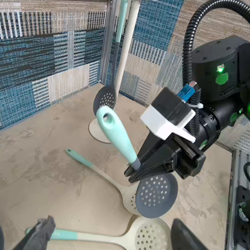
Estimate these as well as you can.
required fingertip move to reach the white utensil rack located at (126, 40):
right by 4.1cm / up by 9.5cm / forward by 42.4cm
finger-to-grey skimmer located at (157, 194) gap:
24.5cm
